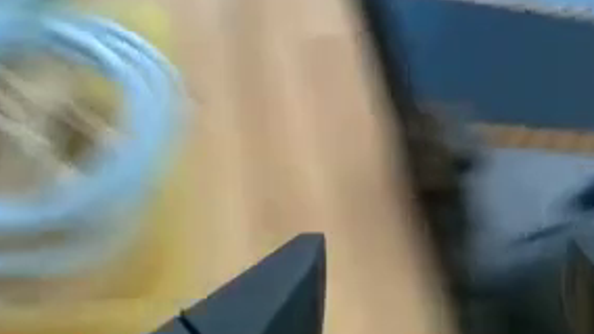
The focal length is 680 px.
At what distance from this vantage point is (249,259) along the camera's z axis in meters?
0.390

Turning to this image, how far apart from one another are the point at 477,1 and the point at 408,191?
1398mm

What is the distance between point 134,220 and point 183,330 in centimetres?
29.0

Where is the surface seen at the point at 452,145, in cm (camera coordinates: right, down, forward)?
(9.0, -1.3, 38.2)

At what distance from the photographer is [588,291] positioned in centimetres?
9.2

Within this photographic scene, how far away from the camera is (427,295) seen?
0.392 m

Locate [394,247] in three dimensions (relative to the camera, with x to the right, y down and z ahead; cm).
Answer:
(6.0, 4.9, 40.7)

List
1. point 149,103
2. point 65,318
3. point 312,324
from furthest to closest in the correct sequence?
point 149,103, point 65,318, point 312,324

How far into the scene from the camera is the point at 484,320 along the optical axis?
386 mm

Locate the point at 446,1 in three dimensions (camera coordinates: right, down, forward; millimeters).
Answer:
(373, -413, 1640)

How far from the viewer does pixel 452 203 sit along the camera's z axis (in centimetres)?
40.2

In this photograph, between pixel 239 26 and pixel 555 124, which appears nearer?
pixel 239 26

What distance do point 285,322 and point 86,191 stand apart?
0.253 metres

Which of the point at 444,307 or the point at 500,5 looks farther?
the point at 500,5

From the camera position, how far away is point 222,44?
0.478 metres

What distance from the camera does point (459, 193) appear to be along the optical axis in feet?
1.292

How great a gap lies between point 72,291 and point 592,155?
1.332m

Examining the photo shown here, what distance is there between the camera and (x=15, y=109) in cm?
36.1

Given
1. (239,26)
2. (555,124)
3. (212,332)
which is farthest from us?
(555,124)

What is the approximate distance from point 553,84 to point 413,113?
1198 millimetres

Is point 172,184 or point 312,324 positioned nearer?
point 312,324

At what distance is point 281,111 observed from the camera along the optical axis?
452 mm

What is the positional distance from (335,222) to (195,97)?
12.4 centimetres
